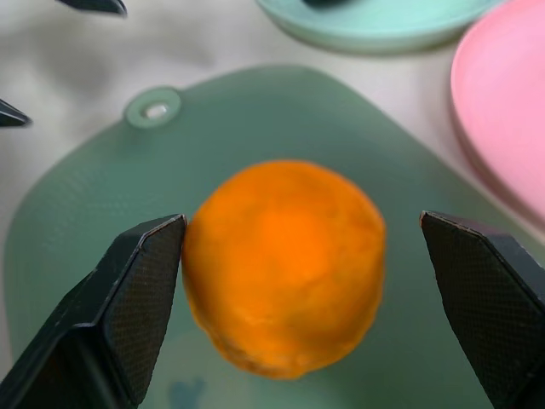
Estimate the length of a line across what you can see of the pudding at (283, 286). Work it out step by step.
Actual size: about 6.0 cm
Edge pixels: (283, 160), (283, 378)
Size in pixels = 378 - 160 = 218 px
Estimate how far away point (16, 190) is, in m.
0.192
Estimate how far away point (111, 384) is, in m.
0.059
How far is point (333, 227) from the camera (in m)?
0.086
